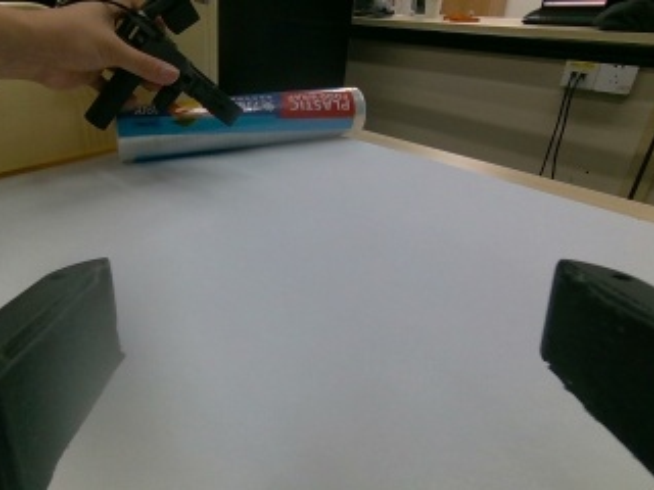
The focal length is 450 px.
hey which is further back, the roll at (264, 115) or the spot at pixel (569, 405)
The roll at (264, 115), it's more distant.
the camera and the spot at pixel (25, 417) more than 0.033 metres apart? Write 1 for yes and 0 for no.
1
